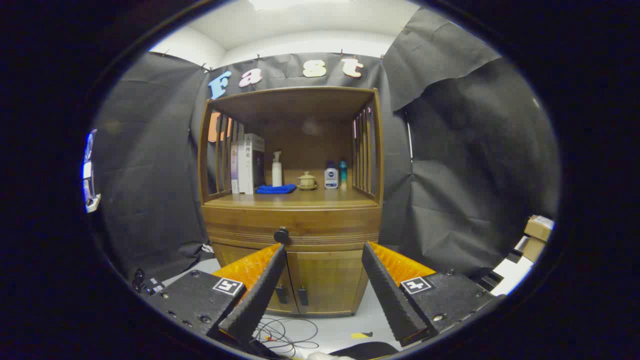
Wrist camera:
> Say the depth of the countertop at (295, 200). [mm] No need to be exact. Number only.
508
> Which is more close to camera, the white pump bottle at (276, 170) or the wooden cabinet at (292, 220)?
wooden cabinet
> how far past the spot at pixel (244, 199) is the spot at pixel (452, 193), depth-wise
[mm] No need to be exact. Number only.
136
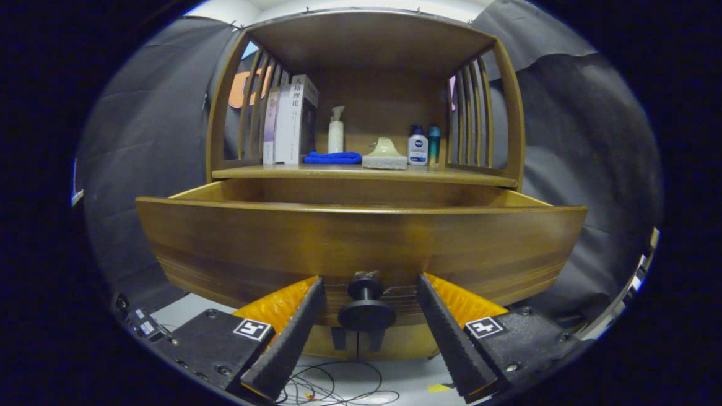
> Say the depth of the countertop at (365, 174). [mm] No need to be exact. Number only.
279
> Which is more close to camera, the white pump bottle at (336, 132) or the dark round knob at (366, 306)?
dark round knob
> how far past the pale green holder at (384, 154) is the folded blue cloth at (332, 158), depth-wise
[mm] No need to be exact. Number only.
163
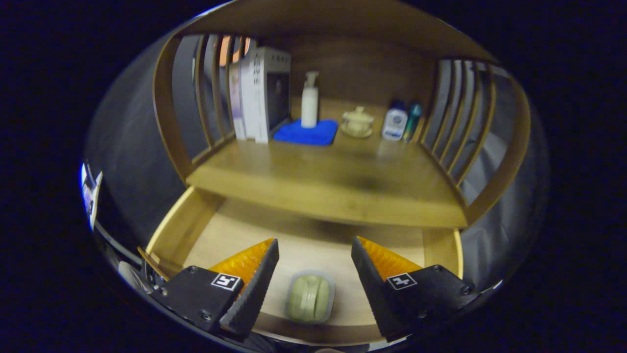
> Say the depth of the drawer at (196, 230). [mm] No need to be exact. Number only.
242
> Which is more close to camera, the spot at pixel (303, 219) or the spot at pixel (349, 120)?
spot at pixel (303, 219)
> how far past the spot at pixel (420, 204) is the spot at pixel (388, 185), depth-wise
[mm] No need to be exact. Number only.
36
